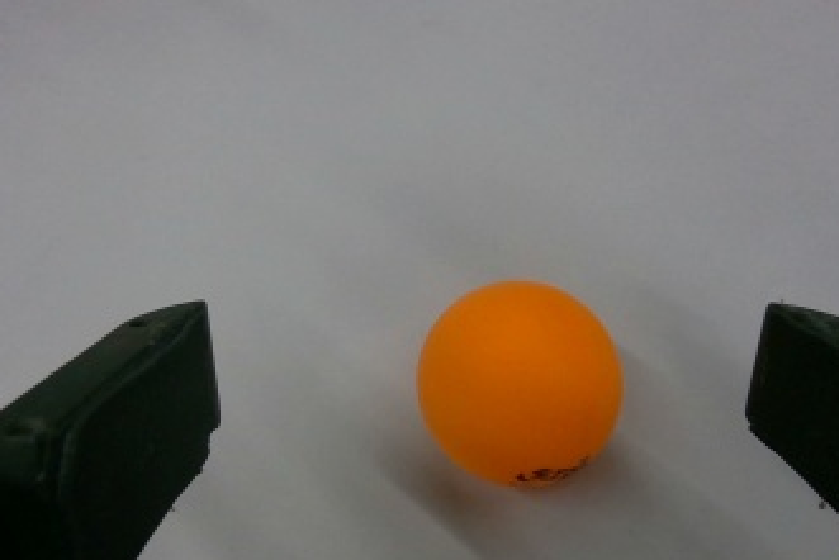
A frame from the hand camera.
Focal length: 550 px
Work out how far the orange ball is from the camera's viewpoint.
~92 mm
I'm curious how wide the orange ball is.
~37 mm
